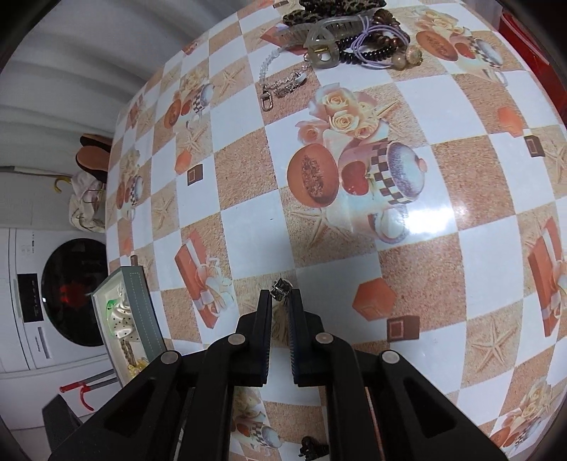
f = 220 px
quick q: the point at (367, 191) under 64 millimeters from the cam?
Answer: No
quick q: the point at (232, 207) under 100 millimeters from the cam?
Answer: No
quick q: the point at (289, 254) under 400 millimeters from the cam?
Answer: Yes
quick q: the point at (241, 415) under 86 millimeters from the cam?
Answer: No
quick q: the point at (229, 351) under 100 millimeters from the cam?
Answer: Yes
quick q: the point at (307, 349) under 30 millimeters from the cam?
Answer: No
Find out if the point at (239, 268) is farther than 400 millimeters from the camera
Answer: No
